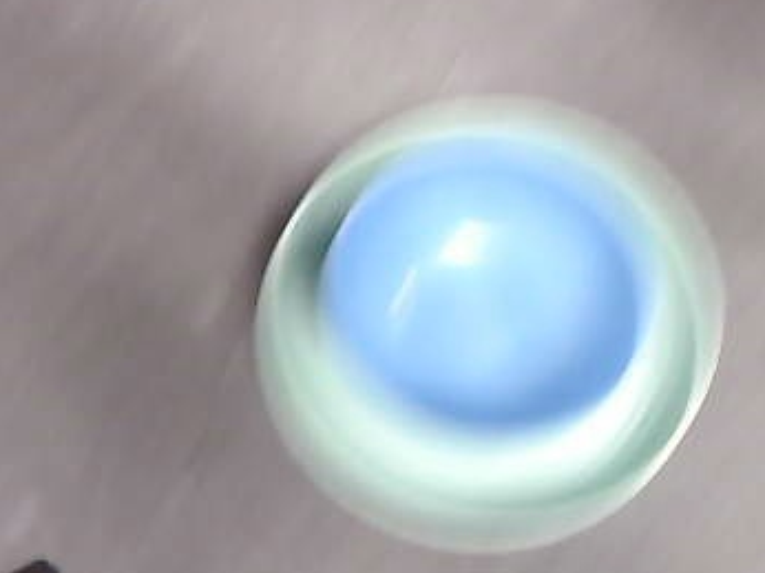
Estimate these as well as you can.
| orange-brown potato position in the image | Orange-brown potato not visible. |
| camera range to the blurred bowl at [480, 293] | 47.3 cm. |
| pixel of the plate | [354, 454] |
